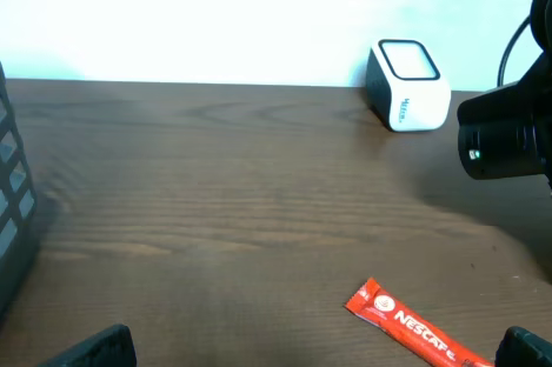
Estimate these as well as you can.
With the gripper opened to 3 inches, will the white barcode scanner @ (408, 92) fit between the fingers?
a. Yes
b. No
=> b
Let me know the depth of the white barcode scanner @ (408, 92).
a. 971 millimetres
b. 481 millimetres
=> b
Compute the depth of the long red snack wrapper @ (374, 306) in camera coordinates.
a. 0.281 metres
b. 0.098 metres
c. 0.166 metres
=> a
